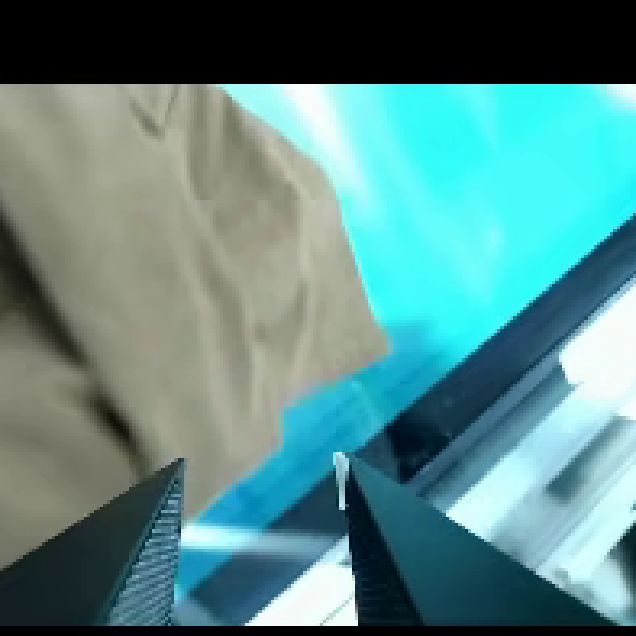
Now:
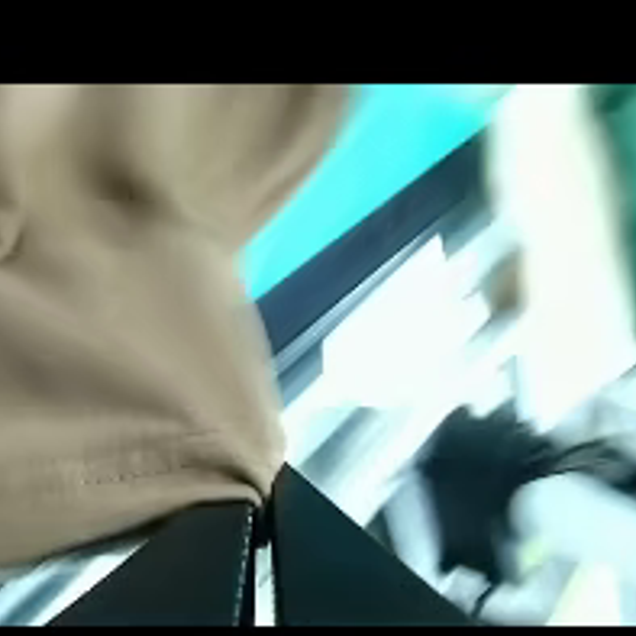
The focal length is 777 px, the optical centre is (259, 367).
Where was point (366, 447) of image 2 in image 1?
[607, 479]
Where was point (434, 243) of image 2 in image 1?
out of view
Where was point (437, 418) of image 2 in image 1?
out of view
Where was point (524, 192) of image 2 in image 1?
out of view
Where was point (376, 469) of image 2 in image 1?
[618, 502]
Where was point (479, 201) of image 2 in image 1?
out of view
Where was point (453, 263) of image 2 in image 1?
out of view
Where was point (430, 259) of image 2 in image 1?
out of view
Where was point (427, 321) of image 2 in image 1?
out of view
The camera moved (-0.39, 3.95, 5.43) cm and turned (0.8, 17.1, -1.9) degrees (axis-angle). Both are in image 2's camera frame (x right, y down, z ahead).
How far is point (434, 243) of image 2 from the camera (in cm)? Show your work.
In image 1: out of view, so can't triangulate
Depth by eye ≈ 59.2 cm
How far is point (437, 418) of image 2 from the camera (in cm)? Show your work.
In image 1: out of view, so can't triangulate
Depth by eye ≈ 62.7 cm
